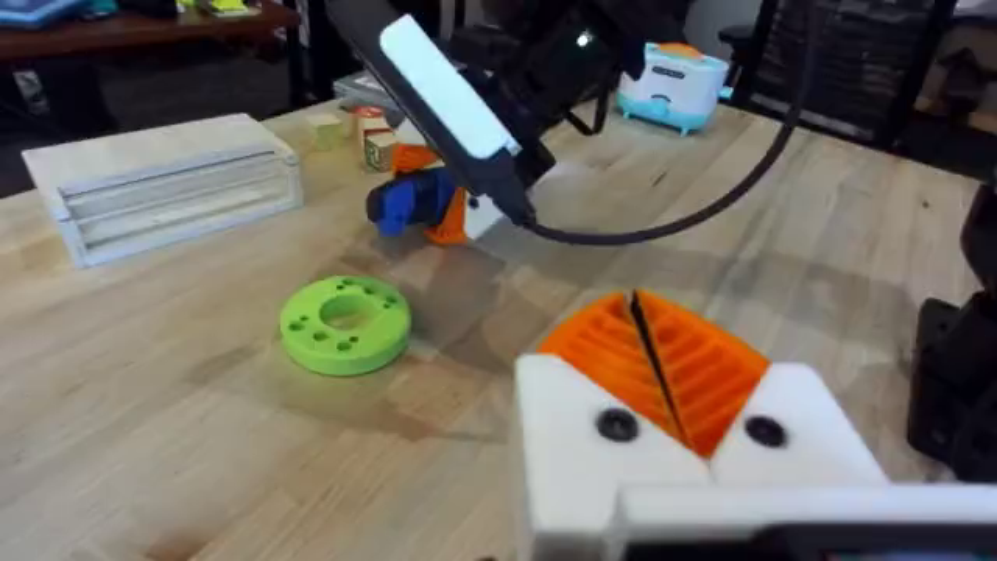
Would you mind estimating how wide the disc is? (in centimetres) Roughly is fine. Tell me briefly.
9 cm wide.

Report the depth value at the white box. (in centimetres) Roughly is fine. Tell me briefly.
Looks like 47 cm.

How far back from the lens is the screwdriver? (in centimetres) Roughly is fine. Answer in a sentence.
Its depth is about 47 cm.

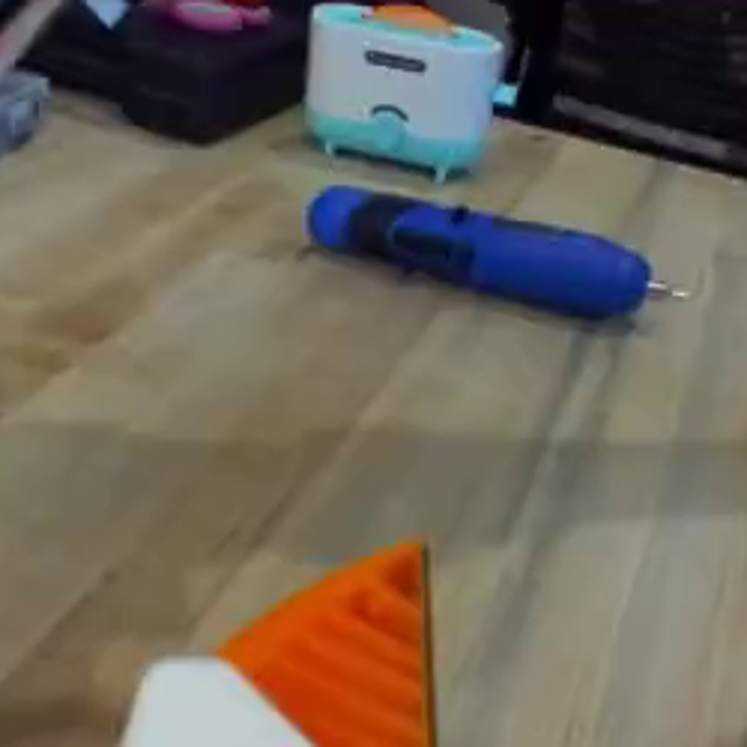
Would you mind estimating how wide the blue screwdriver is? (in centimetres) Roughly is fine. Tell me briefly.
5 cm wide.

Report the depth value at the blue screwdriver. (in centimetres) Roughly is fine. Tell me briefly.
Looks like 63 cm.

